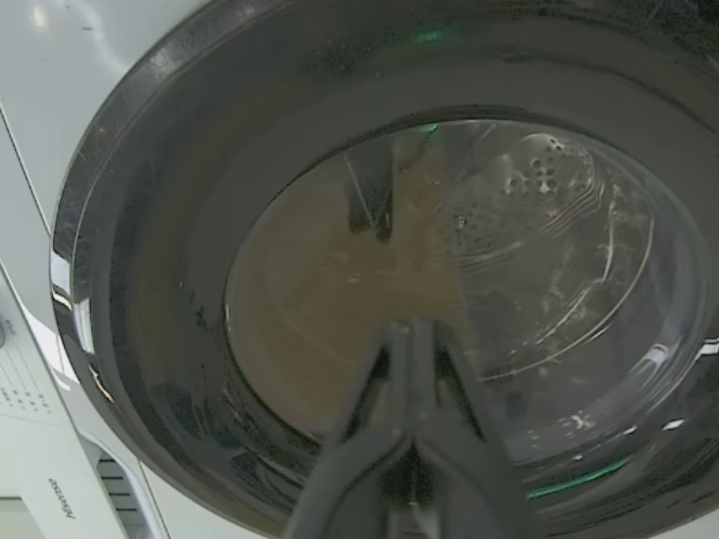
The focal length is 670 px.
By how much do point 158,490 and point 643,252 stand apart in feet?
1.380

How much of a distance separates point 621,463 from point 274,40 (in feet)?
1.298

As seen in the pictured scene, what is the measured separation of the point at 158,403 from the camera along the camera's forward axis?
45.1cm

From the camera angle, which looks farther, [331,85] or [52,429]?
[52,429]

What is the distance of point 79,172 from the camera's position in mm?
358

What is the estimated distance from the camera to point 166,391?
449 millimetres

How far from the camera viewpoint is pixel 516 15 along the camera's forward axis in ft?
0.955

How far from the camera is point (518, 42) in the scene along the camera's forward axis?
0.990 feet

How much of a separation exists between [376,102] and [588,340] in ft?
0.918

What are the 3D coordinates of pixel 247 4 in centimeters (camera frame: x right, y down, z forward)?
(-4.9, -11.5, 30.2)

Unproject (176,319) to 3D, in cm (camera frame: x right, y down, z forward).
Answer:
(-11.3, 3.1, 42.1)

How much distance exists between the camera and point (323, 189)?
0.397 meters

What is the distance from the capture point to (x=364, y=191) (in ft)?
1.364

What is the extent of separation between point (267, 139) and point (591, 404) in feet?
1.086

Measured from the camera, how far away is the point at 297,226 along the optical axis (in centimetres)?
41.7

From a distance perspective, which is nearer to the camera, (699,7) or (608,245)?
(699,7)

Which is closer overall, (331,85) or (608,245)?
(331,85)

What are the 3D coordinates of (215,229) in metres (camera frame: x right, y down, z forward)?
(-0.079, -0.022, 0.378)

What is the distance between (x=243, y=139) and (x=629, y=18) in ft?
0.613

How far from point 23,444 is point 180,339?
215 mm

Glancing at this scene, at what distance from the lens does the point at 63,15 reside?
1.165 feet
